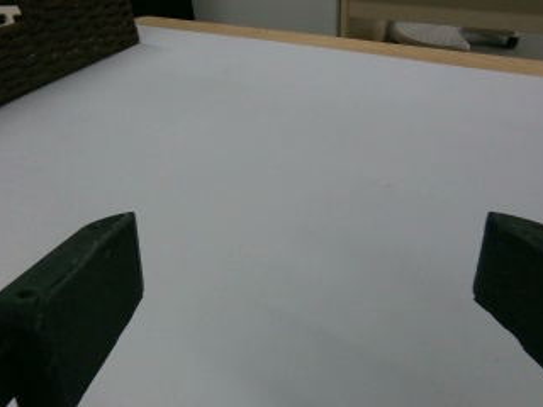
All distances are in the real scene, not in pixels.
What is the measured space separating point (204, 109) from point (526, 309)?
1.105ft

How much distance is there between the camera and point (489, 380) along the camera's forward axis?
16.1cm

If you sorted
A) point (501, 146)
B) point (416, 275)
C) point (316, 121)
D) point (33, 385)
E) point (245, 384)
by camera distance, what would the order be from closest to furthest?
point (33, 385)
point (245, 384)
point (416, 275)
point (501, 146)
point (316, 121)

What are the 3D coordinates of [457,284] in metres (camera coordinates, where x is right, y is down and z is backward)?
(0.101, 0.044, -0.198)

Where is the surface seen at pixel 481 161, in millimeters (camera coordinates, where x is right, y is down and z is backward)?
(156, -31, -272)

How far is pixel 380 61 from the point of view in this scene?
41.4cm

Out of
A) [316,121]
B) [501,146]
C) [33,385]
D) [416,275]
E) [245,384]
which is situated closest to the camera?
[33,385]

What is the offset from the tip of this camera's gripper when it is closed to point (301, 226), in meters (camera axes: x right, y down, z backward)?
(0.010, 0.008, -0.128)

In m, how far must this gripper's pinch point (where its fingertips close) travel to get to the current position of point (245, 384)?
0.099

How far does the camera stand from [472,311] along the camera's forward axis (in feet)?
0.611

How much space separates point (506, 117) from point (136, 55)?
0.448 meters

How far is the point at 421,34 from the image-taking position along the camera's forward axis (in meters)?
1.691

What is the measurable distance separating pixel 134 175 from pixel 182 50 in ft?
0.907

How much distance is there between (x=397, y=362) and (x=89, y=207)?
0.230m

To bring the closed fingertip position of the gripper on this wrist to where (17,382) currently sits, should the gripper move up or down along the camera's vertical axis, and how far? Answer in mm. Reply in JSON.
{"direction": "down", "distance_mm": 24}

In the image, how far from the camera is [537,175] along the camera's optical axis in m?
0.256

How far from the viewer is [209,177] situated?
0.939ft

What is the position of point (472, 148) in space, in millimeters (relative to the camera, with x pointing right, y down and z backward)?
(156, -43, -284)

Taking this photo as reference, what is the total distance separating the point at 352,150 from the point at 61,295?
26.1 cm

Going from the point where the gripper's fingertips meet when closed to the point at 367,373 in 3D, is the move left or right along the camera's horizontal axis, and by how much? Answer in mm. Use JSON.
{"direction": "right", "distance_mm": 34}

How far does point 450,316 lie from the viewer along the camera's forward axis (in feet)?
0.607

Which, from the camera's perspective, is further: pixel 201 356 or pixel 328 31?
pixel 328 31

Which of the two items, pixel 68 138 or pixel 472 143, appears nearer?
pixel 472 143

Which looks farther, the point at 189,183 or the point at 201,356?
the point at 189,183

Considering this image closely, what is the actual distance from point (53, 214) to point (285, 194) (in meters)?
0.171

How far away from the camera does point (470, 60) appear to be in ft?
1.452

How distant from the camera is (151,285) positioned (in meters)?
0.215
